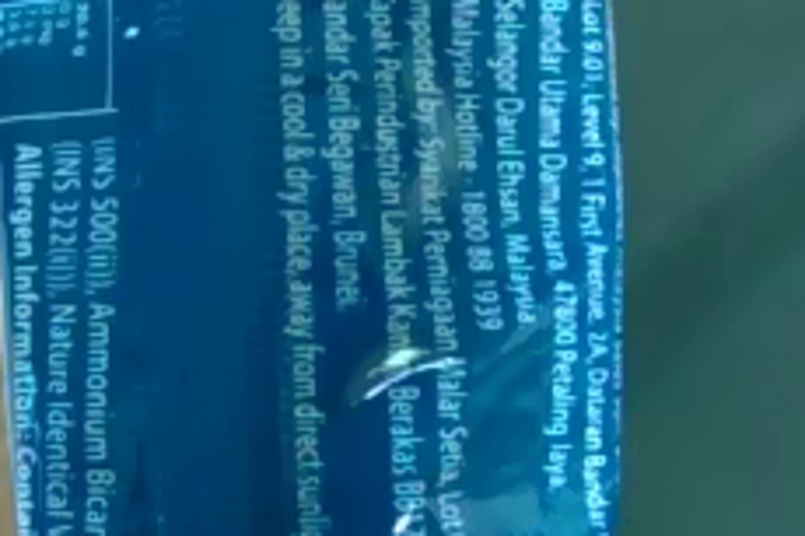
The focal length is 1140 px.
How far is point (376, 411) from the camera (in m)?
0.072
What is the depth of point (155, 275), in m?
0.073
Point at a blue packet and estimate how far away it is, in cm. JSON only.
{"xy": [299, 54], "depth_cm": 7.2}
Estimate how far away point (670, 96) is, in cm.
29.0
